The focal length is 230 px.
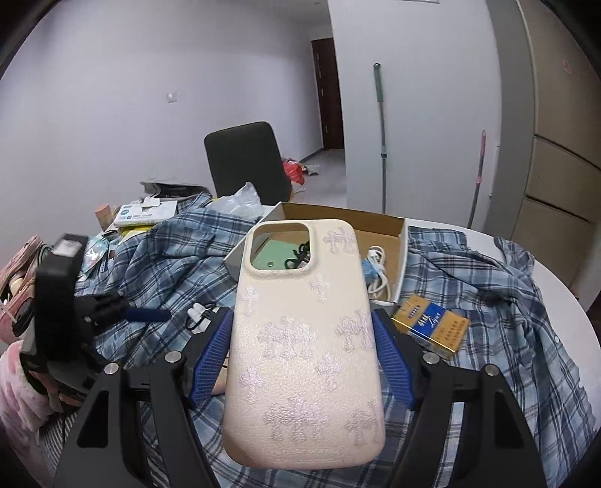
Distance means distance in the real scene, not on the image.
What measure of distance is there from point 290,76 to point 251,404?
3.60 m

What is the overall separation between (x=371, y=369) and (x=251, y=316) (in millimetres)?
64

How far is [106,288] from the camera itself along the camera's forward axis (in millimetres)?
302

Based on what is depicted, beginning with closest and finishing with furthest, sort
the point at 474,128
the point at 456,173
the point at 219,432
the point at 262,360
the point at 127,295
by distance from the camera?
the point at 262,360 → the point at 219,432 → the point at 127,295 → the point at 474,128 → the point at 456,173

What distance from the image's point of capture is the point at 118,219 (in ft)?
1.44

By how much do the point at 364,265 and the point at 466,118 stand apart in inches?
47.77

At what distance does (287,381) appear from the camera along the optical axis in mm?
89

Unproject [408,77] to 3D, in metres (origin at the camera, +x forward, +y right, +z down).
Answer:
(0.872, 0.580, -0.924)

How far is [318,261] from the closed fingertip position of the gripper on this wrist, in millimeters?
32

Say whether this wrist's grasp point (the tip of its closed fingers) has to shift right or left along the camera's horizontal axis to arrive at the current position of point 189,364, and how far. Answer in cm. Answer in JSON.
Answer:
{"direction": "left", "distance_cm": 4.2}

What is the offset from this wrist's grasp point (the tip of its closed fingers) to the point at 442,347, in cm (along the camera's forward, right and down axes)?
(6.4, 14.9, 6.6)

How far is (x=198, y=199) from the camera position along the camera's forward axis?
1.769ft

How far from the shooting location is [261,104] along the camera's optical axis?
2303 mm

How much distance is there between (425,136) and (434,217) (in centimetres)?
50.5

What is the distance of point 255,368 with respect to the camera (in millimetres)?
93

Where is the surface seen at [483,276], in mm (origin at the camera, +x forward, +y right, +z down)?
(244, 256, 36)

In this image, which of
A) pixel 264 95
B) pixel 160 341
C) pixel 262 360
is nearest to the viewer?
pixel 262 360

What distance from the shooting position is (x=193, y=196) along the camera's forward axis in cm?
57.7

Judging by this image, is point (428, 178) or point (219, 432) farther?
point (428, 178)

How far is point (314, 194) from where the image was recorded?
95.85 inches

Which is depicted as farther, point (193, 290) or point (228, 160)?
point (228, 160)

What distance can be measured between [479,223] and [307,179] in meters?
2.15

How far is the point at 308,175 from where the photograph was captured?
2.95 m

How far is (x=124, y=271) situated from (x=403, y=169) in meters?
1.37

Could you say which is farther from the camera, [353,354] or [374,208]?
[374,208]

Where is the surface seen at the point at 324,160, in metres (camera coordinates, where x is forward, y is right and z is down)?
(3.459, 0.395, -1.439)

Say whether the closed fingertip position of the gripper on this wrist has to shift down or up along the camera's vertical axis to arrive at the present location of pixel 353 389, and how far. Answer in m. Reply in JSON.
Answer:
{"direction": "down", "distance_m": 0.023}
